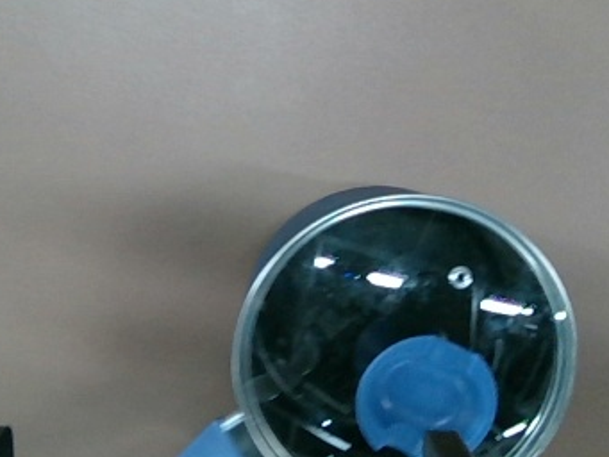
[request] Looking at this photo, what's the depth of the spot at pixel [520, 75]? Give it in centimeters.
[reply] 41.8 centimeters
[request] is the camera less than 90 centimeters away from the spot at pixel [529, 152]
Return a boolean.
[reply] true
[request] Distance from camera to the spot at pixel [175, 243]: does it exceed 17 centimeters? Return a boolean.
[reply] true
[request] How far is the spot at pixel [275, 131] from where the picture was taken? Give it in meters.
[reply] 0.413 meters
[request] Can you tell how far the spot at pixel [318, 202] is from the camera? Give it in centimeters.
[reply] 40.4 centimeters
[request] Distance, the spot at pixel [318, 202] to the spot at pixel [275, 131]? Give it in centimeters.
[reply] 5.1 centimeters
